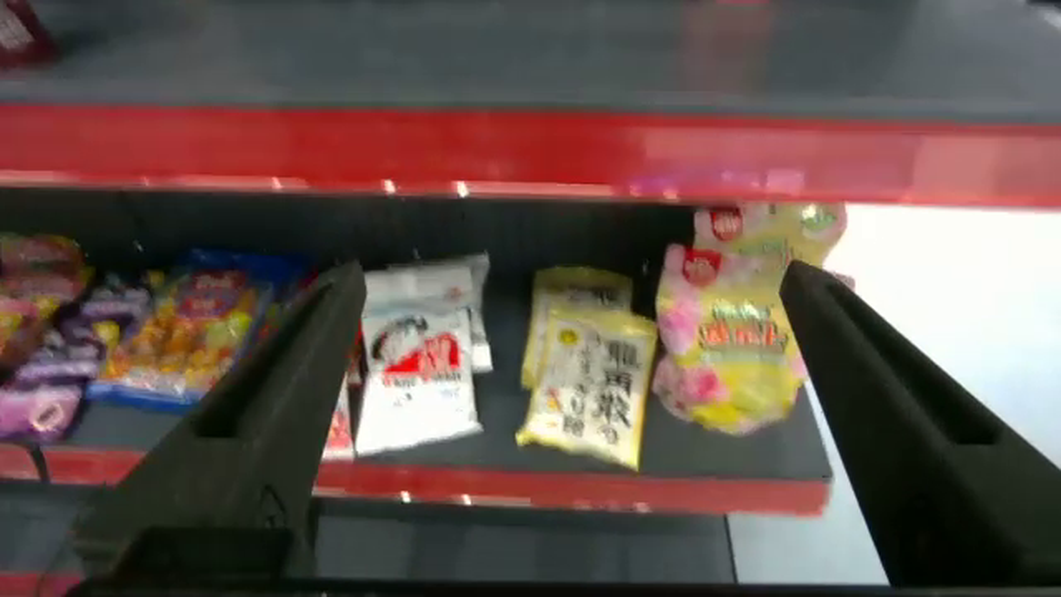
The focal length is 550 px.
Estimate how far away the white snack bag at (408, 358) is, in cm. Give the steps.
Physical size ≈ 15.9 cm
Edge pixels: (403, 310), (418, 442)
Size in the image = √((418 - 403)² + (442 - 310)²) = 133 px
Distance = focal length · physical size / size in the image = 550 · 15.9 / 133 = 65.8 cm
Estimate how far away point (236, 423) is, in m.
0.082
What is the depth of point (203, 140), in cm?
28.1
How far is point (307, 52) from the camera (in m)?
0.316
